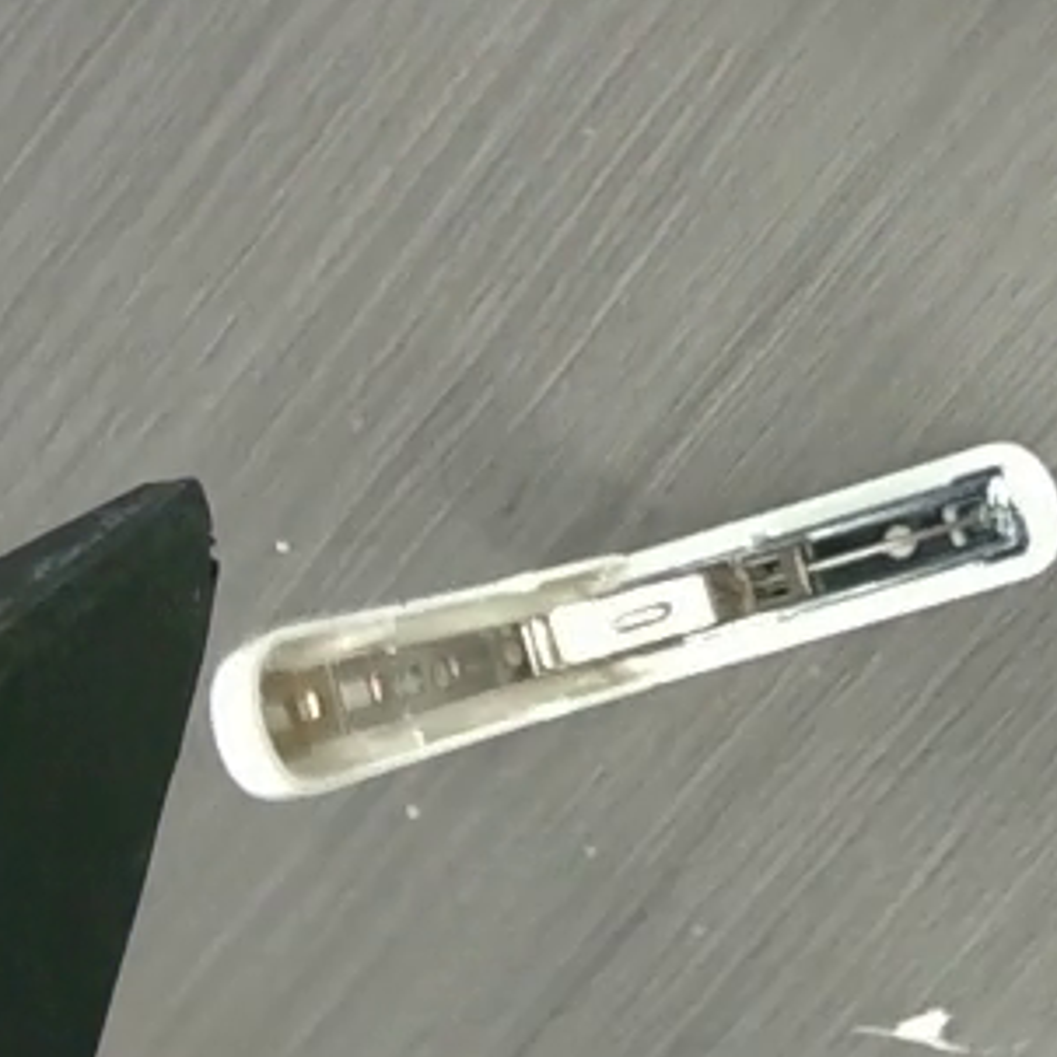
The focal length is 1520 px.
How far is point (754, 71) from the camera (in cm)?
36.1
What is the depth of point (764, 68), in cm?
36.1
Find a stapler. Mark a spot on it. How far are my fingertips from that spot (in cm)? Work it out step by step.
Where the fingertips would meet: at (642, 520), depth ≈ 14.9 cm
Stapler: at (631, 617), depth ≈ 31.0 cm
Forward = object depth − fingertip depth = 31.0 − 14.9 = 16.1 cm
Right of the fingertips ≈ -0.6 cm
Down from the fingertips ≈ 4.0 cm
Distance = √(forward² + right² + down²) = √(16.1² + (-0.6)² + 4.0²) = 16.6 cm
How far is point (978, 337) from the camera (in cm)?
33.9
